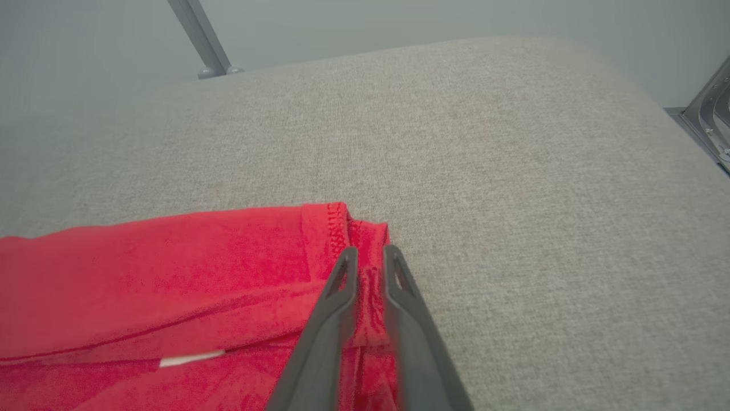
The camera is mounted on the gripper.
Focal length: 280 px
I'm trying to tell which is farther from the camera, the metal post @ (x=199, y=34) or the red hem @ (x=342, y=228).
The metal post, by depth.

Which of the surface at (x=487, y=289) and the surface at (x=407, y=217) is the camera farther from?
the surface at (x=407, y=217)

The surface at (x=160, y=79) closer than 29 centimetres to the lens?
no

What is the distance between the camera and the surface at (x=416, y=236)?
13.6 centimetres from the camera.

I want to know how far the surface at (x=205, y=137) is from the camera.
It's 19.7 centimetres away.

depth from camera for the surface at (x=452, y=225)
It's 13.7 centimetres away.

